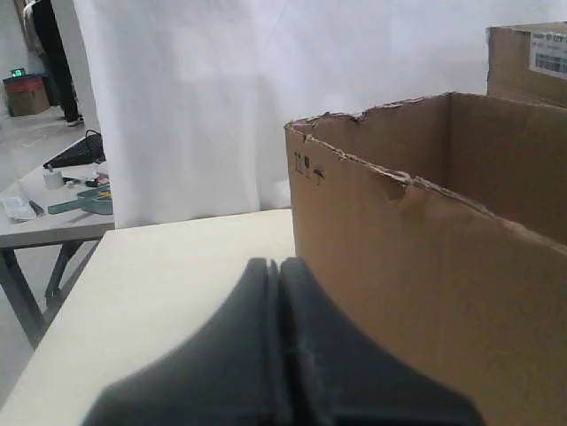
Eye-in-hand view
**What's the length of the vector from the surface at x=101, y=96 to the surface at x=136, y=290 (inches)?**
~11.0 in

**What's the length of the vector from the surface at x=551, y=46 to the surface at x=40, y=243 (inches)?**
~31.2 in

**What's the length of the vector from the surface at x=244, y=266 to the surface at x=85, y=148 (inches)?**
~32.1 in

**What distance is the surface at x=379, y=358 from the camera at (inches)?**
2.7 in or so.

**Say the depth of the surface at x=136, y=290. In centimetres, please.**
That's 53.9 cm.

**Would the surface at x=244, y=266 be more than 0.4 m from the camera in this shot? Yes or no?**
yes

